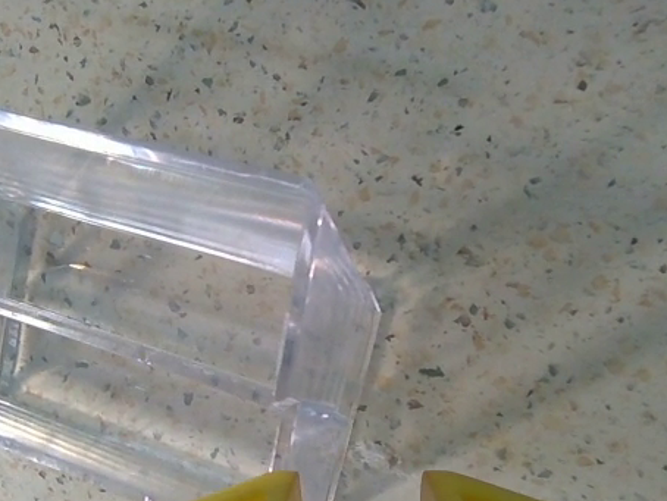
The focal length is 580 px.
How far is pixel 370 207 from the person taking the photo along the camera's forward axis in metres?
0.14

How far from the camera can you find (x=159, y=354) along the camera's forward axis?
15.4 centimetres

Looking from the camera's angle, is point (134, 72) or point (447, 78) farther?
point (134, 72)

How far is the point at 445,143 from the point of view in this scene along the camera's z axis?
133 mm

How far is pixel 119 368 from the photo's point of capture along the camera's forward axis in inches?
6.20

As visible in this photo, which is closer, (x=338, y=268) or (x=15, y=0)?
(x=338, y=268)

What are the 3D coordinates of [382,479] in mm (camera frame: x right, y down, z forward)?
(12, 57, 139)

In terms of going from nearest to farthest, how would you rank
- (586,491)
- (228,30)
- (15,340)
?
(586,491) < (228,30) < (15,340)

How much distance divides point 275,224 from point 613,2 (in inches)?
3.41

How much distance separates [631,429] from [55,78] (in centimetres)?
17.0

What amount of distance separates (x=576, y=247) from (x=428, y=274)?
33 mm

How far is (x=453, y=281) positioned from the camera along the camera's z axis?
0.13m

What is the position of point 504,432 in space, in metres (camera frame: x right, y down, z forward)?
(0.040, 0.043, 0.131)

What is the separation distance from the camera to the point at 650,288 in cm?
12.2

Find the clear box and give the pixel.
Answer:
(159,326)

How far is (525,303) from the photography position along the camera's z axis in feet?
0.42

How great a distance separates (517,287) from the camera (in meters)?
0.13
